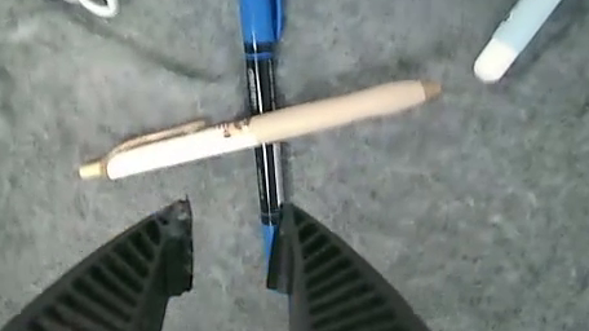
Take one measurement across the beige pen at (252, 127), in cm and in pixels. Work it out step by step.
Actual size ≈ 14.8 cm
Edges: (78, 168), (438, 85)
Size in the image = √((438 − 78)² + (168 − 85)²) = 369 px
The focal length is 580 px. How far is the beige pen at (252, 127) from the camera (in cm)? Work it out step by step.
Distance from the camera = focal length × actual size ÷ size in the image = 580 × 14.8 ÷ 369 = 23.3 cm
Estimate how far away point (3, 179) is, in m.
0.252
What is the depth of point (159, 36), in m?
0.232
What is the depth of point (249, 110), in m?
0.234
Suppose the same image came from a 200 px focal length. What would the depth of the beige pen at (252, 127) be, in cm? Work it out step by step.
Distance from the camera = focal length × actual size ÷ size in the image = 200 × 14.8 ÷ 369 = 8.0 cm
